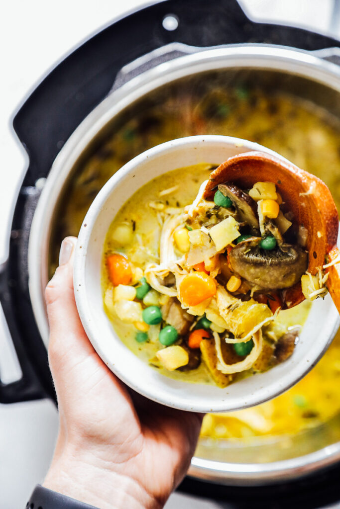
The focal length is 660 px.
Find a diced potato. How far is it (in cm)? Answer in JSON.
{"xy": [224, 232], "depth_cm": 31.6}
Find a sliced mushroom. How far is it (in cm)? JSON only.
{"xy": [269, 264], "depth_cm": 31.3}
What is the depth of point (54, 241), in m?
0.421
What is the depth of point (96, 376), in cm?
35.4
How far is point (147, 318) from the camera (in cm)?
35.1
